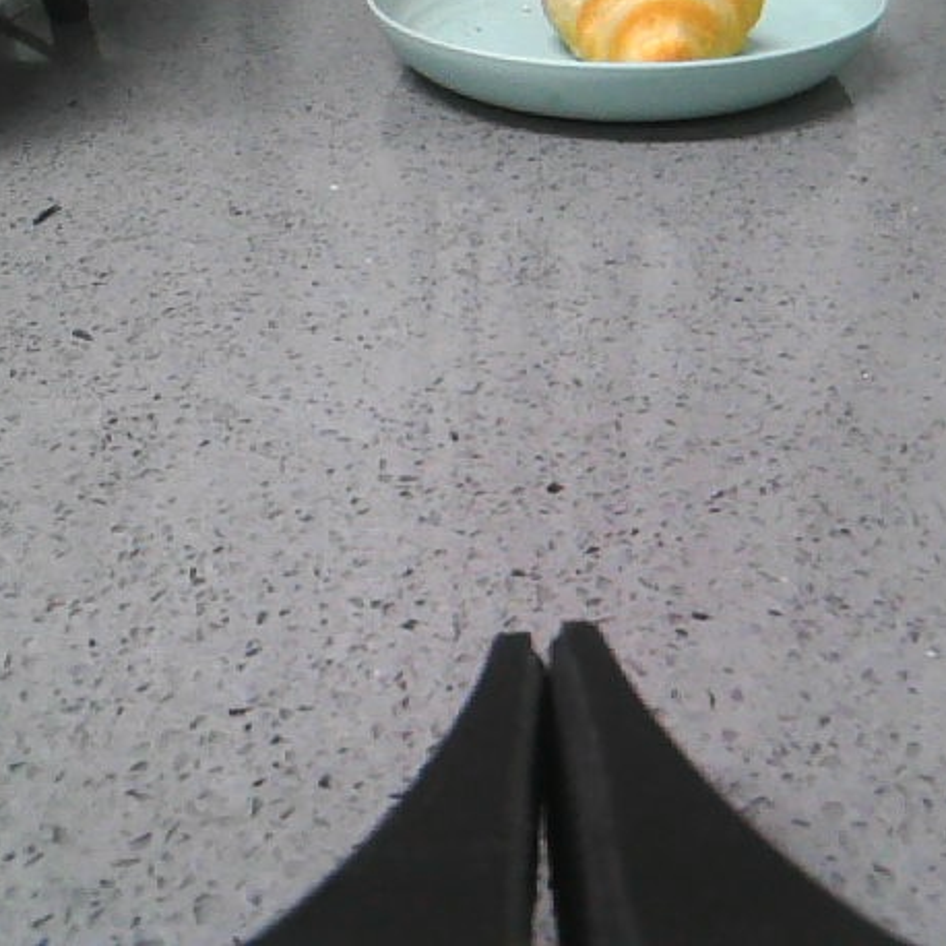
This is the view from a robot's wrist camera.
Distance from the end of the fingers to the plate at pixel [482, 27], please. 37.7 cm
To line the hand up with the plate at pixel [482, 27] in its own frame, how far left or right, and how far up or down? left 2.5 cm, up 7.9 cm
